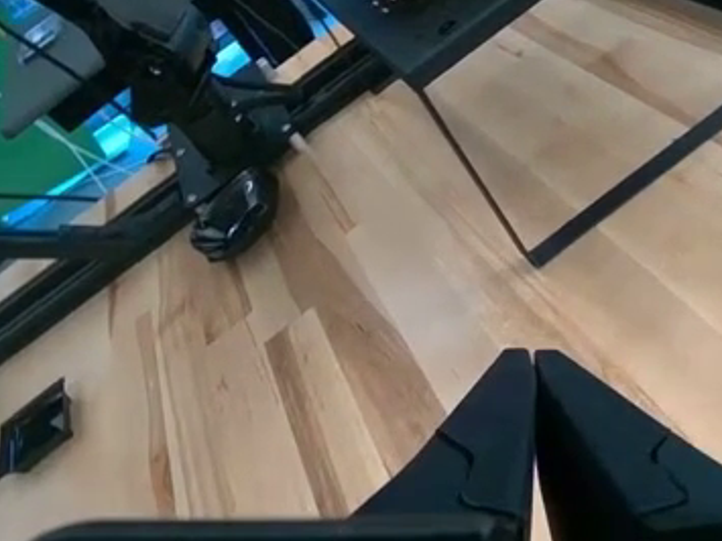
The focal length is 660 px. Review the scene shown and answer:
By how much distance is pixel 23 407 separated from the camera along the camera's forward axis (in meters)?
0.59

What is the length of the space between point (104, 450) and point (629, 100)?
1.473 feet

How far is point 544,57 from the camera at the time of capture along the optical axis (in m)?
0.52

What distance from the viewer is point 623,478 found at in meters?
0.06

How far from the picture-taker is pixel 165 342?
55.9 centimetres

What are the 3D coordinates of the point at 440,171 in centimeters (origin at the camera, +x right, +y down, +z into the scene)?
(6.2, -7.5, 50.1)

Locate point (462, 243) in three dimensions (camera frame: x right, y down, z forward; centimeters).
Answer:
(6.9, -1.8, 43.6)

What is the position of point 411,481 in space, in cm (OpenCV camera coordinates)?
(0.5, 2.0, 6.4)

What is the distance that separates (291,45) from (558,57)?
0.67 metres

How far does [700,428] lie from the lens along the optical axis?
0.901ft

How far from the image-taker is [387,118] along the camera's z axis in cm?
59.1

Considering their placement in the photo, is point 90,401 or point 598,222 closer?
point 598,222

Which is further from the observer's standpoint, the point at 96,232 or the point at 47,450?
the point at 96,232

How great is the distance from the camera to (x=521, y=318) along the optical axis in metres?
0.37

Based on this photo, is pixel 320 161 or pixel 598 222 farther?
pixel 320 161

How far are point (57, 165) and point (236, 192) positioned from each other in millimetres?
3068

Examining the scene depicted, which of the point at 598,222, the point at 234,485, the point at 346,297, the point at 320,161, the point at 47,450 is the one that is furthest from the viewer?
the point at 320,161

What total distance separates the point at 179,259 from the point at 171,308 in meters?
0.06

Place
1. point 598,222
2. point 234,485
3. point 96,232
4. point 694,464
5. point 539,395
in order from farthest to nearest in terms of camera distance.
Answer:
1. point 96,232
2. point 234,485
3. point 598,222
4. point 539,395
5. point 694,464

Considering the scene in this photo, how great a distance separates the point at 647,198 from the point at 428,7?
168 mm

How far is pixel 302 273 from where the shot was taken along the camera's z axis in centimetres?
51.5

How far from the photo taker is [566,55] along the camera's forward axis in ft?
1.65

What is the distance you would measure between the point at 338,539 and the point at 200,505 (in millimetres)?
419
